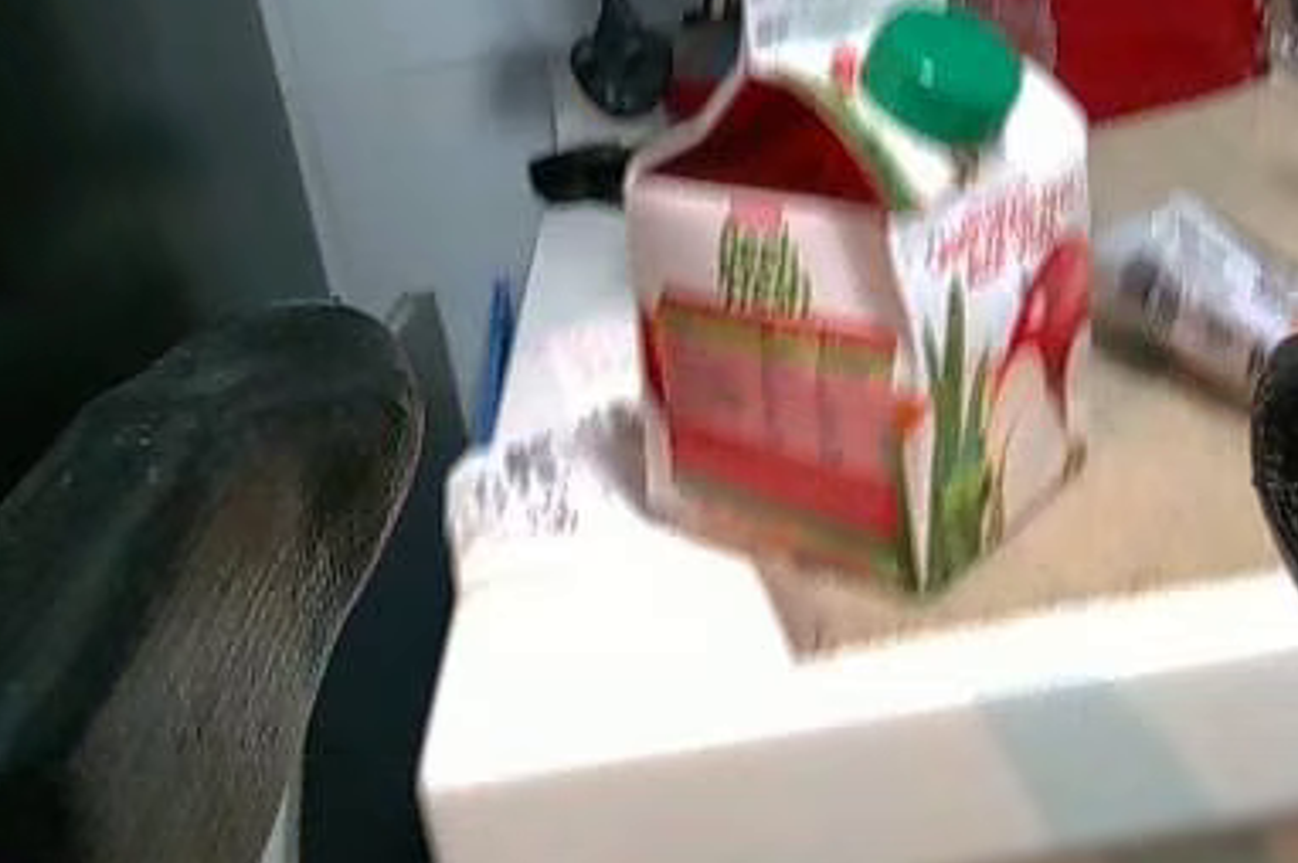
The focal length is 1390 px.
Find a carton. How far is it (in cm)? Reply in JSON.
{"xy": [861, 287], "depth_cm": 22.4}
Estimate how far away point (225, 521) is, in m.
0.07
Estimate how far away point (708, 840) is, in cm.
22.1
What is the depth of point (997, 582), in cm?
24.4
